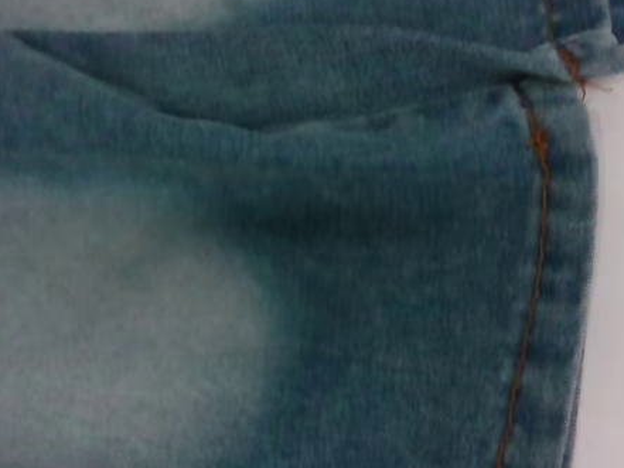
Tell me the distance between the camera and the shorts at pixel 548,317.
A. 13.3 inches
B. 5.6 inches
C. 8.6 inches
C.
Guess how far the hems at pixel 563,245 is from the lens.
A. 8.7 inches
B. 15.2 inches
A.
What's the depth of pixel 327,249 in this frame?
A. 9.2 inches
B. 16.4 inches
A.
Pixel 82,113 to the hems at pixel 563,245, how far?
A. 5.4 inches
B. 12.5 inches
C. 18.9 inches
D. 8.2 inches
A.
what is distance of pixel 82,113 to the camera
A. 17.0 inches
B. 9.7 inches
B.
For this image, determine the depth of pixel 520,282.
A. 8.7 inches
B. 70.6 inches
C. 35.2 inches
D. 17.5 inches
A.
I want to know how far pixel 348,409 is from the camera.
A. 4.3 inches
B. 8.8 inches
B.
